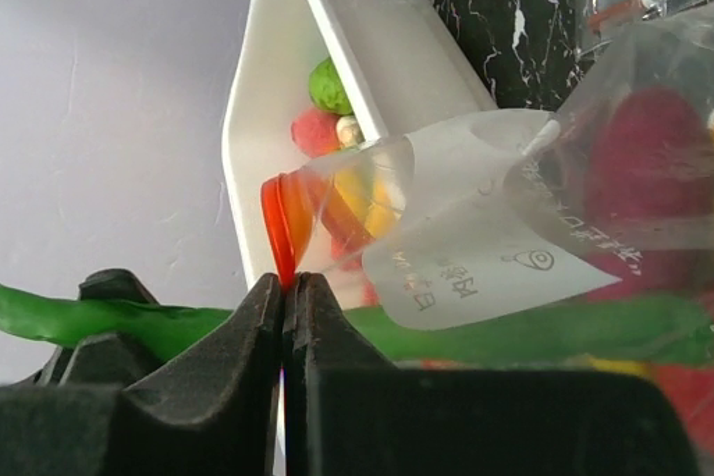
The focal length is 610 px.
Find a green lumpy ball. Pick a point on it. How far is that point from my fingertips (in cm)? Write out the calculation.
Where the fingertips would meet: at (287, 286), depth ≈ 14.9 cm
Green lumpy ball: at (330, 99), depth ≈ 64.5 cm
Forward = object depth − fingertip depth = 64.5 − 14.9 = 49.6 cm
Right of the fingertips ≈ 1.9 cm
Down from the fingertips ≈ -14.2 cm
Straight-line distance = √(forward² + right² + down²) = √(49.6² + 1.9² + (-14.2)²) = 51.6 cm
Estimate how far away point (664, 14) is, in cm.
32.7
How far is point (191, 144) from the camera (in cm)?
78.4
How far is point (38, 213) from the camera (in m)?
0.713
